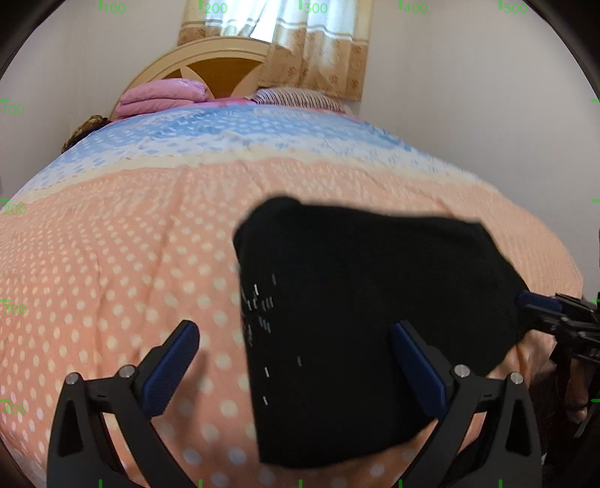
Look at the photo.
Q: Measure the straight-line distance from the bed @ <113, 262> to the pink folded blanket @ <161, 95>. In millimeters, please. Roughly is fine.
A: roughly 1369 mm
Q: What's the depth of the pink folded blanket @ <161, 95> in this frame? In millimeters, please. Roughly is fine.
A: roughly 945 mm
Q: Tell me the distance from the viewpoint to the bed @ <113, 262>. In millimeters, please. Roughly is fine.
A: roughly 171 mm
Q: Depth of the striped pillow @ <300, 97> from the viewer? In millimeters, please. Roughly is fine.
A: roughly 1263 mm
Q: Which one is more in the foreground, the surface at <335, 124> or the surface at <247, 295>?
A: the surface at <247, 295>
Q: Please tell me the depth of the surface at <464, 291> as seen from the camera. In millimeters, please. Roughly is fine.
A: roughly 131 mm
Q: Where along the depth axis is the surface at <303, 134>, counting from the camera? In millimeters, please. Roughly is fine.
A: roughly 585 mm
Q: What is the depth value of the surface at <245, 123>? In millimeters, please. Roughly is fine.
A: roughly 655 mm
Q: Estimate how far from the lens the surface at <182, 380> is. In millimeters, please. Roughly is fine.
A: roughly 111 mm
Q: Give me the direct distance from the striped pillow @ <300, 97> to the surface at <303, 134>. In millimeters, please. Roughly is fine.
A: roughly 981 mm
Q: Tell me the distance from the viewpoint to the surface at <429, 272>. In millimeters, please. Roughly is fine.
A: roughly 135 mm
